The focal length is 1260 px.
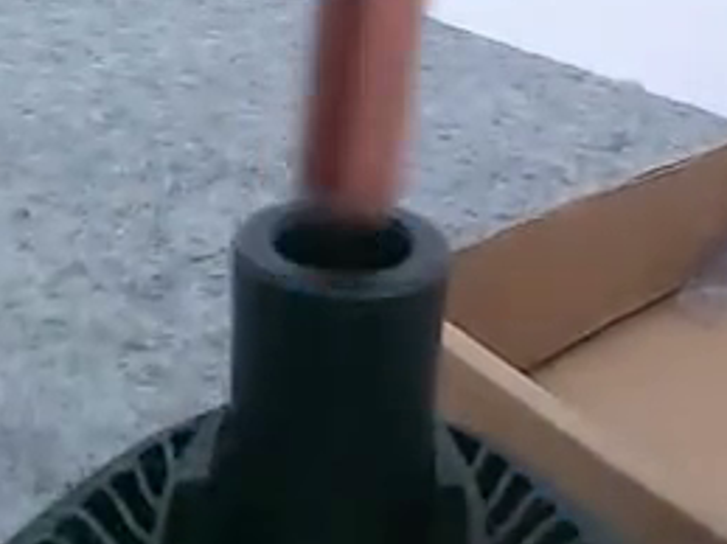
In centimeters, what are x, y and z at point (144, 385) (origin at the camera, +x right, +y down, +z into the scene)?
(-4.6, 2.4, 27.2)

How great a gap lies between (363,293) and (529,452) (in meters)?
0.11

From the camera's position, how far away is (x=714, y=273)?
350 millimetres

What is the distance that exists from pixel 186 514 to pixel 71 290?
19.3 centimetres

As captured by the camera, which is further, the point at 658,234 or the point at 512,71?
the point at 512,71

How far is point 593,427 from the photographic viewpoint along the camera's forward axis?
203mm

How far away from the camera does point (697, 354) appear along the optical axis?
0.32 meters

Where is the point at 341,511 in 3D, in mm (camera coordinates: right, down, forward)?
(-2, 21, 115)

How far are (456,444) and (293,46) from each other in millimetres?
354

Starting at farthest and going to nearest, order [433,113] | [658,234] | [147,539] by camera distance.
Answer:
1. [433,113]
2. [658,234]
3. [147,539]

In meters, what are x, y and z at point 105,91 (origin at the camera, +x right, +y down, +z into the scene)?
(-0.082, -0.057, 0.401)

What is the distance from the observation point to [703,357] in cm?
31.5

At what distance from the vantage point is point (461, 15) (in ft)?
1.71

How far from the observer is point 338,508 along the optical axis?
0.377 ft

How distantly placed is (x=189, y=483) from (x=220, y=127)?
28.6cm

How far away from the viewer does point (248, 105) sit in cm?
41.0

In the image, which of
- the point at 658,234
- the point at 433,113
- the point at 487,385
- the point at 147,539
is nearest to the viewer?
the point at 147,539

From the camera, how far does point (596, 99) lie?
1.530 feet

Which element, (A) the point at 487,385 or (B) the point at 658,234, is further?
(B) the point at 658,234

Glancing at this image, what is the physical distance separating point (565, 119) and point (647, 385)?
16.5 cm

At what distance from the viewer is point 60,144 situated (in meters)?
0.36

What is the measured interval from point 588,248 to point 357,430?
0.666 ft
